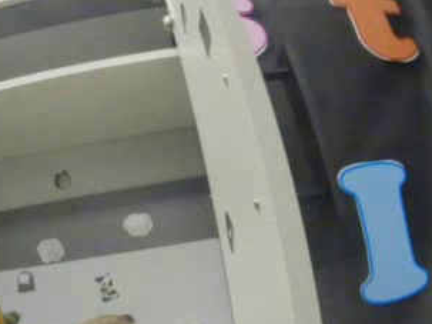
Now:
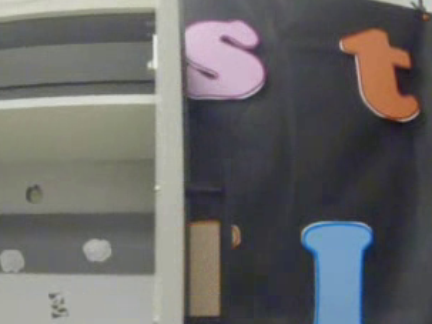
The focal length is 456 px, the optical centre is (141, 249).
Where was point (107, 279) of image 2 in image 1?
[154, 251]
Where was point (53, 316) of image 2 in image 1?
[103, 299]
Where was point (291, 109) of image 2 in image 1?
[298, 64]
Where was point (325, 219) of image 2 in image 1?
[357, 161]
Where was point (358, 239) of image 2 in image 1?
[393, 176]
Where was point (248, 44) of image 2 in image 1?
[245, 10]
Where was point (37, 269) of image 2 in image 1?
[79, 254]
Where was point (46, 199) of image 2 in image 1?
[76, 182]
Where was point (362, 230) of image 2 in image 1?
[395, 167]
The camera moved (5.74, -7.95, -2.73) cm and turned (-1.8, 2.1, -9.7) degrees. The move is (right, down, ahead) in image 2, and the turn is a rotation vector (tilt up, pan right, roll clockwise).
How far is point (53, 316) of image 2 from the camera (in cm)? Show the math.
Match in image 1: (103, 299)
Lens distortion: too large to triangulate
Depth by eye ~ 80.7 cm
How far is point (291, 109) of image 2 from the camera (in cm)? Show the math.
Match in image 1: (298, 64)
Lens distortion: too large to triangulate
Depth by eye ~ 89.0 cm
